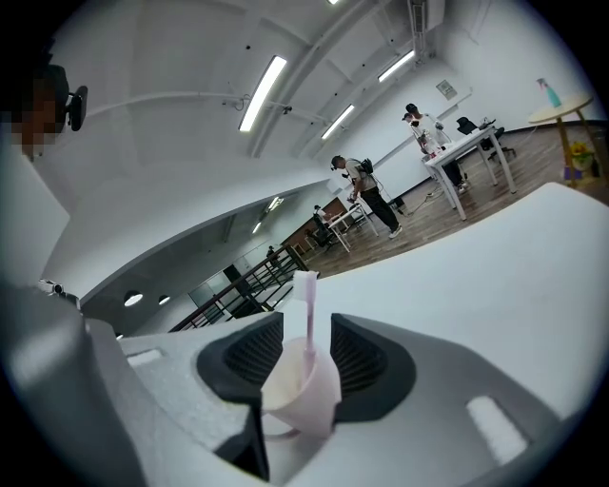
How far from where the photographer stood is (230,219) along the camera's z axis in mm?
4410

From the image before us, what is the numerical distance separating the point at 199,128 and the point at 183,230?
73.27 inches

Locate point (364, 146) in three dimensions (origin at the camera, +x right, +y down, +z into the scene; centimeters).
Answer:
(196.7, -320.1, 408.2)

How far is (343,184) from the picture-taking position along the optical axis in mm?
5149

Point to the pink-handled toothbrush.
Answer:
(307, 295)

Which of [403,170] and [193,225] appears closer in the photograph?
[193,225]

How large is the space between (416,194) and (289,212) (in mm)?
4139

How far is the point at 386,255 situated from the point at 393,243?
1.067 ft

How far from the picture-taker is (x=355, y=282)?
1.177 feet

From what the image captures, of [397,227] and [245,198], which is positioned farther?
[245,198]

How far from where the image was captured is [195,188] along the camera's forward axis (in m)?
2.243

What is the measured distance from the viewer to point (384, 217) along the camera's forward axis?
225.6 centimetres

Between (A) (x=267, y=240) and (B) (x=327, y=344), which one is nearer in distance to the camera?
(B) (x=327, y=344)

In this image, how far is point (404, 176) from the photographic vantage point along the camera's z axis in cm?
389.8

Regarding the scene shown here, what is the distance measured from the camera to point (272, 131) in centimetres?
283.9

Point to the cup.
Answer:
(299,394)

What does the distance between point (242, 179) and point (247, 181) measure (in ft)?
0.447

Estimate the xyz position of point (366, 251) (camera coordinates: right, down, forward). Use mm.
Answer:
(1143, 183, 2575)

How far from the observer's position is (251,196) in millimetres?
2932
